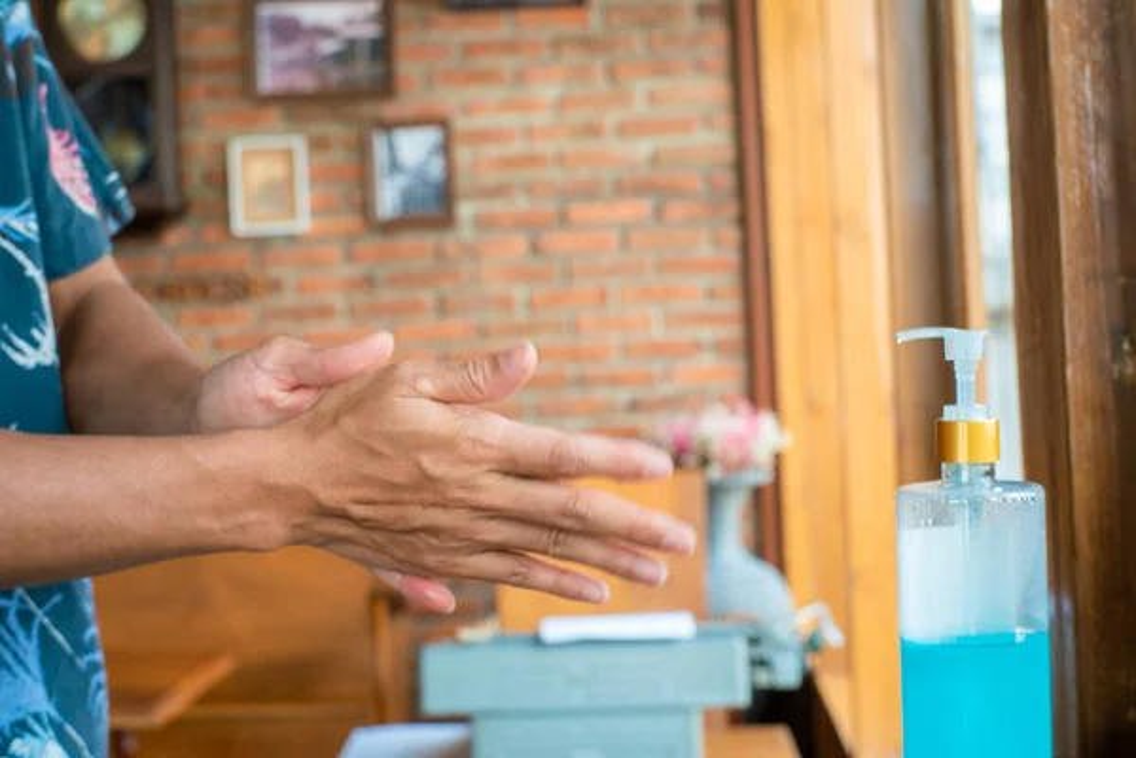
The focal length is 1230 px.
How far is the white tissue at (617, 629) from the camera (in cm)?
145.7
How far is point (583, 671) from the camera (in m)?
1.467
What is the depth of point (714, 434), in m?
2.955
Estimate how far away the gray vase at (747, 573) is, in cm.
288.3
